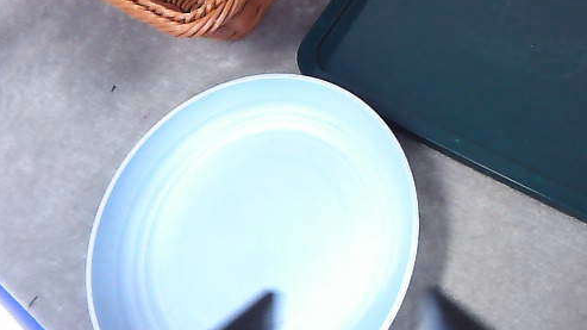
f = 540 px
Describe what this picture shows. A pale blue round plate lies on a grey surface, with part of a dark tray and part of a brown woven basket nearby.
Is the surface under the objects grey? Yes, the surface is grey.
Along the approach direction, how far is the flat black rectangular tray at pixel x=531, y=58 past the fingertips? approximately 206 millimetres
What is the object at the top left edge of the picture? A woven basket
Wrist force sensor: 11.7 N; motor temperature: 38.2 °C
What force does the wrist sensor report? 11.7 N
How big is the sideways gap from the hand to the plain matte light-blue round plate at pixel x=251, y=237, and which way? left 59 millimetres
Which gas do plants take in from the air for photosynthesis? Carbon dioxide
